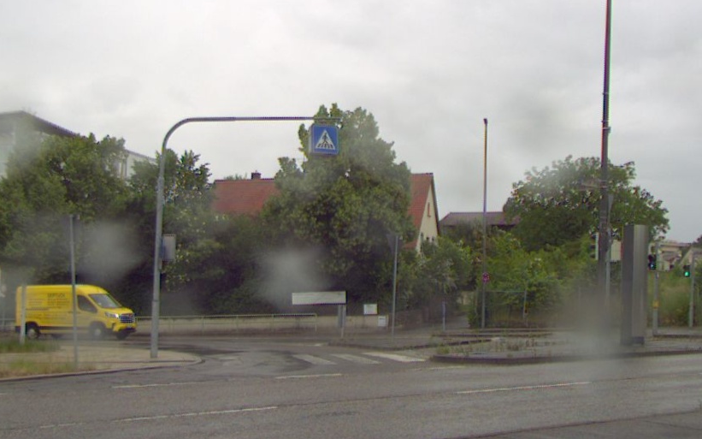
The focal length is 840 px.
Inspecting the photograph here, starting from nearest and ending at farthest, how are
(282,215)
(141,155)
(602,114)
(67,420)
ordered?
(67,420) < (602,114) < (282,215) < (141,155)

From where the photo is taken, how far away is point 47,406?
938 cm

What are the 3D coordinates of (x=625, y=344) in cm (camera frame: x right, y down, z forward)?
(629, 279, 2010)

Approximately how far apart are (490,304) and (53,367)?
32.2m

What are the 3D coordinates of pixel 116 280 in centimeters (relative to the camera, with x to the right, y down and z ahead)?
(-1377, 340, 4821)

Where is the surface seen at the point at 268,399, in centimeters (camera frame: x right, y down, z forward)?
(-103, 214, 1029)

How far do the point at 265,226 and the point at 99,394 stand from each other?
3979 centimetres

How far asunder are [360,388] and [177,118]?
1349cm

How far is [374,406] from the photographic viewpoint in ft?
31.9

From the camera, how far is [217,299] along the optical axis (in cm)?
4676

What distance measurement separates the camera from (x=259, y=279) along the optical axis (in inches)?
1837

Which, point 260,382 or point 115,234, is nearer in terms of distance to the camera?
point 260,382

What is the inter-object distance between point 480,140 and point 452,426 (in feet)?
120

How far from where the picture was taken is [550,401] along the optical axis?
10.6 meters

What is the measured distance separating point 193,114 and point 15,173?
7664mm

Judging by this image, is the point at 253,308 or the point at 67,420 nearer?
the point at 67,420

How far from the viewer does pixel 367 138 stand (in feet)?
148

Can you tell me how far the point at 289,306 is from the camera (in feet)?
143

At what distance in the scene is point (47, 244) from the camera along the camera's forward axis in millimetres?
27397

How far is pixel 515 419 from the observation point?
9048 millimetres

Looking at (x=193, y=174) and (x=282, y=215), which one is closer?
(x=282, y=215)

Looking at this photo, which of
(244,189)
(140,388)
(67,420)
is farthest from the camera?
(244,189)

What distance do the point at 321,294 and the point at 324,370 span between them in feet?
103
